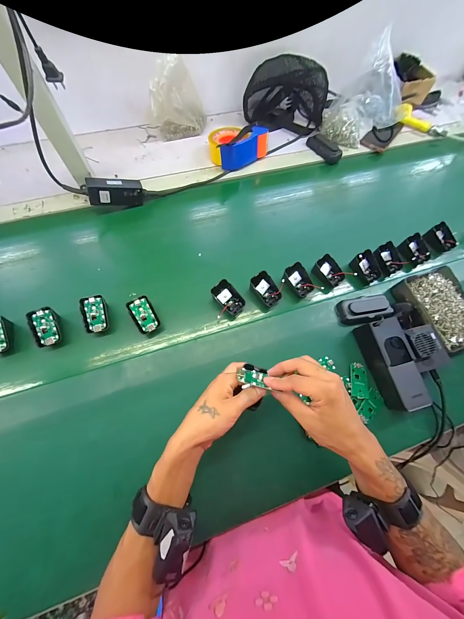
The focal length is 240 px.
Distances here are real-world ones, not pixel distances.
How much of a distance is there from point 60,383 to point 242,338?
345 mm

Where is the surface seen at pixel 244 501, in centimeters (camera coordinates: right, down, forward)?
(2.0, 29.5, 36.3)

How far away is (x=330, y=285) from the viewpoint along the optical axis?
51.0 cm

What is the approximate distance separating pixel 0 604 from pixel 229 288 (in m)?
0.560

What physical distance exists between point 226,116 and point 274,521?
1.030m

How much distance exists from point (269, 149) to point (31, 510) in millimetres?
937

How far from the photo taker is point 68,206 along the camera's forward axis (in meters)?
0.580

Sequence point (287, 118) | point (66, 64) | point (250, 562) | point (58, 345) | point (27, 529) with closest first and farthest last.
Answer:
point (250, 562) < point (27, 529) < point (58, 345) < point (66, 64) < point (287, 118)

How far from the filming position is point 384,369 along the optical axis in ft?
1.375

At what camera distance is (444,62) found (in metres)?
0.879

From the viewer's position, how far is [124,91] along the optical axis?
657 mm

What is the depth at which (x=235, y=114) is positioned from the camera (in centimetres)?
76.8

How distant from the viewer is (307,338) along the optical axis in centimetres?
47.7

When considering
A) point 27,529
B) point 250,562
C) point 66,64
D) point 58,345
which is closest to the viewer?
point 250,562

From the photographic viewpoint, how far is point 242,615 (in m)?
0.204

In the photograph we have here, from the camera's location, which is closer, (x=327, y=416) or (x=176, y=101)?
(x=327, y=416)

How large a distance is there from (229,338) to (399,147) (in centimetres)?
81.7

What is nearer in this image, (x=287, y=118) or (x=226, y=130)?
(x=226, y=130)

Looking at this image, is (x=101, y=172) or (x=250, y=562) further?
(x=101, y=172)

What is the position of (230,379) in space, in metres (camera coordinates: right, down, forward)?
(-0.002, 0.096, 0.324)

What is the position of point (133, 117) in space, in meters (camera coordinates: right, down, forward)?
(-0.296, -0.576, 0.709)

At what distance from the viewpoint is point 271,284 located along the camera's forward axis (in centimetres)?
49.7

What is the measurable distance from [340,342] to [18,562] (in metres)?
0.613
